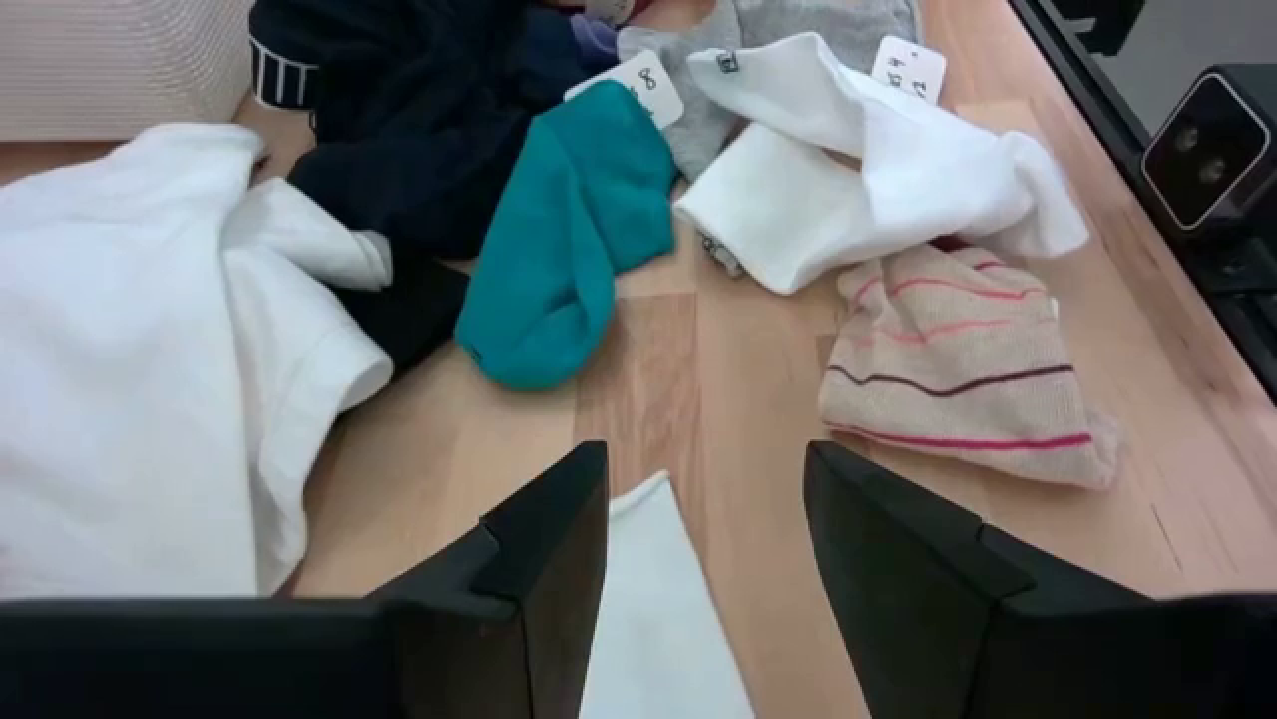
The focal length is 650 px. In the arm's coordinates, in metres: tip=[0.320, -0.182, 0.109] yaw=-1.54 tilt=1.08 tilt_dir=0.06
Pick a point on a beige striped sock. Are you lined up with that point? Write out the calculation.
Beige striped sock: at (958, 370)
Spot straight below the gripper: (702, 659)
Offset right in the image ≈ 0.086 m
Offset up in the image ≈ 0.078 m
Image right, in the arm's axes = (cos(yaw), sin(yaw)) = (cos(-1.54), sin(-1.54)) = (0.031, -1.000)
Image up, in the arm's axes = (-sin(yaw), cos(yaw)) = (1.000, 0.031)
Move = offset right × image right + offset up × image up = 0.086 × (0.031, -1.000) + 0.078 × (1.000, 0.031) = (0.081, -0.084) m
Goal = tip + move = (0.320, -0.182) + (0.081, -0.084) = (0.401, -0.266) m
Length of the move = √(0.081² + (-0.084)²) = 0.117 m
Lined up (within 0.02 m)? 0.117 ≥ 0.02, so no
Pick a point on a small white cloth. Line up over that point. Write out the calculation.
Small white cloth: at (649, 598)
Spot straight below the gripper: (702, 659)
Offset right in the image ≈ -0.014 m
Offset up in the image ≈ 0.017 m
Image right, in the arm's axes = (cos(yaw), sin(yaw)) = (cos(-1.54), sin(-1.54)) = (0.031, -1.000)
Image up, in the arm's axes = (-sin(yaw), cos(yaw)) = (1.000, 0.031)
Move = offset right × image right + offset up × image up = -0.014 × (0.031, -1.000) + 0.017 × (1.000, 0.031) = (0.017, 0.015) m
Goal = tip + move = (0.320, -0.182) + (0.017, 0.015) = (0.337, -0.167) m
Length of the move = √(0.017² + 0.015²) = 0.023 m
Already lined up (within 0.02 m)? 0.023 ≥ 0.02, so no
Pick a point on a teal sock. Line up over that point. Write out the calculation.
Teal sock: at (559, 238)
Spot straight below the gripper: (702, 659)
Offset right in the image ≈ -0.048 m
Offset up in the image ≈ 0.153 m
Image right, in the arm's axes = (cos(yaw), sin(yaw)) = (cos(-1.54), sin(-1.54)) = (0.031, -1.000)
Image up, in the arm's axes = (-sin(yaw), cos(yaw)) = (1.000, 0.031)
Move = offset right × image right + offset up × image up = -0.048 × (0.031, -1.000) + 0.153 × (1.000, 0.031) = (0.152, 0.053) m
Goal = tip + move = (0.320, -0.182) + (0.152, 0.053) = (0.472, -0.129) m
Length of the move = √(0.152² + 0.053²) = 0.161 m
Already lined up (within 0.02 m)? 0.161 ≥ 0.02, so no
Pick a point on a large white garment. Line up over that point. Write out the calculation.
Large white garment: at (138, 360)
Spot straight below the gripper: (702, 659)
Offset right in the image ≈ -0.172 m
Offset up in the image ≈ 0.076 m
Image right, in the arm's axes = (cos(yaw), sin(yaw)) = (cos(-1.54), sin(-1.54)) = (0.031, -1.000)
Image up, in the arm's axes = (-sin(yaw), cos(yaw)) = (1.000, 0.031)
Move = offset right × image right + offset up × image up = -0.172 × (0.031, -1.000) + 0.076 × (1.000, 0.031) = (0.071, 0.174) m
Goal = tip + move = (0.320, -0.182) + (0.071, 0.174) = (0.391, -0.008) m
Length of the move = √(0.071² + 0.174²) = 0.188 m
Already lined up (within 0.02 m)? 0.188 ≥ 0.02, so no
